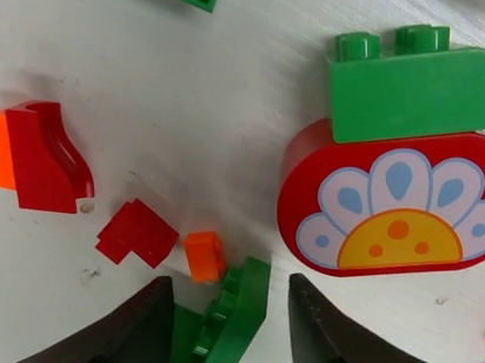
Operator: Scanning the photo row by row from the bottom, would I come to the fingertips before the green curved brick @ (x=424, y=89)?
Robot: yes
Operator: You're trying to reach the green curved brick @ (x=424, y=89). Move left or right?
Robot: right
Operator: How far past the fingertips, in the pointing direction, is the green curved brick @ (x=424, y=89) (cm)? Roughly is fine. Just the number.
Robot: 1
